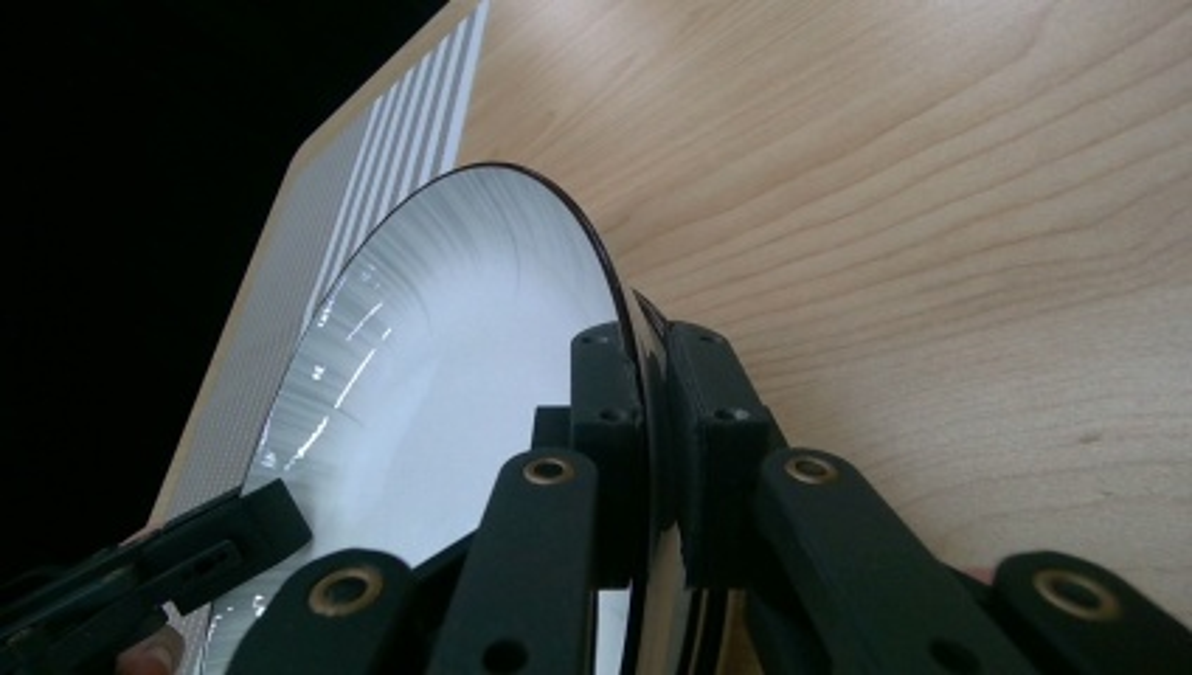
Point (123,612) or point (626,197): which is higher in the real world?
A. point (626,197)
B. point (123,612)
B
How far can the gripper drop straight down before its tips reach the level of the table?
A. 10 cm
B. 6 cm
B
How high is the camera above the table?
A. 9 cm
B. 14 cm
B
